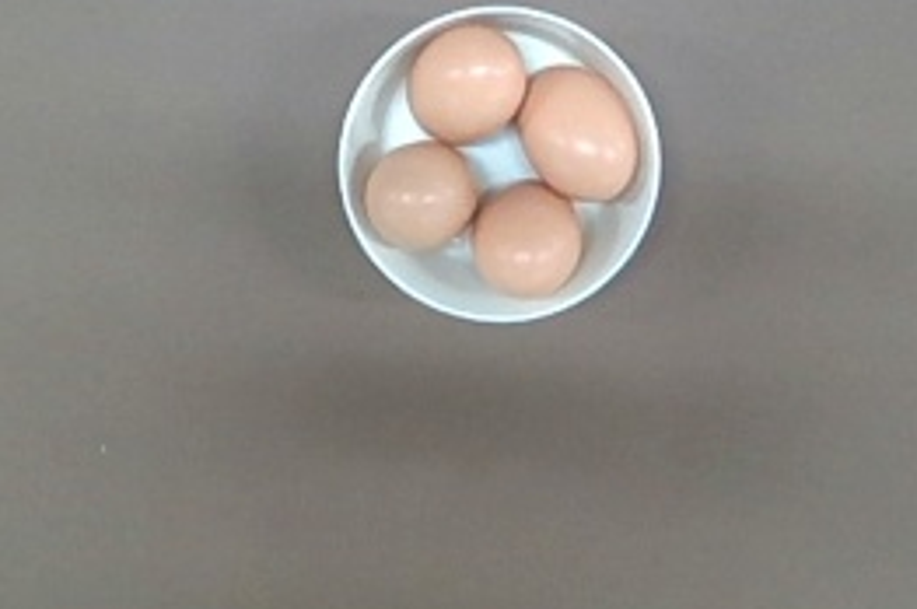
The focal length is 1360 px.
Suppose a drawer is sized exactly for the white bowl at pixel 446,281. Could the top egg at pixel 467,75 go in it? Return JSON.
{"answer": "yes"}
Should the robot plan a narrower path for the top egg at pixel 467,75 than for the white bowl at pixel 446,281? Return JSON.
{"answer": "yes"}
